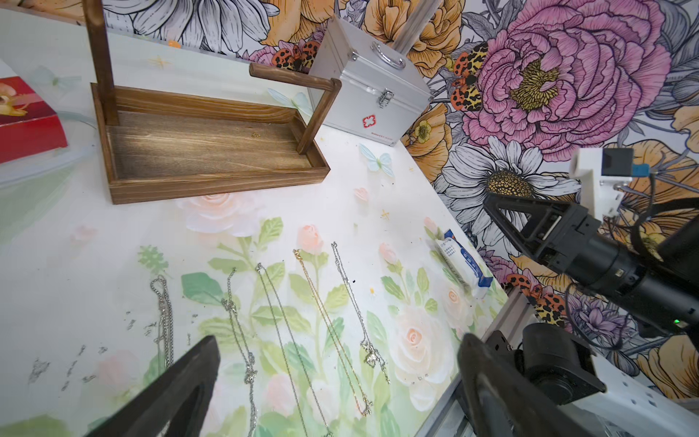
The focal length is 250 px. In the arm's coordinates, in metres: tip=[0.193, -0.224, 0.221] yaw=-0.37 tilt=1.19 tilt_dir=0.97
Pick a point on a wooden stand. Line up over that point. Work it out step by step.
Wooden stand: at (183, 146)
Going straight down, the gripper lands at: (236, 389)
Error right in the picture ≈ -0.142 m
Error up in the picture ≈ 0.273 m
Picture right, in the arm's axes = (cos(yaw), sin(yaw)) = (cos(-0.37), sin(-0.37)) = (0.932, -0.362)
Picture up, in the arm's axes = (-sin(yaw), cos(yaw)) = (0.362, 0.932)
Move = error right × picture right + error up × picture up = -0.142 × (0.932, -0.362) + 0.273 × (0.362, 0.932) = (-0.034, 0.306) m
Target = tip + move = (0.193, -0.224) + (-0.034, 0.306) = (0.159, 0.082) m
Length of the move = √((-0.034)² + 0.306²) = 0.308 m
Lined up before the move (within 0.02 m)? 0.308 ≥ 0.02, so no
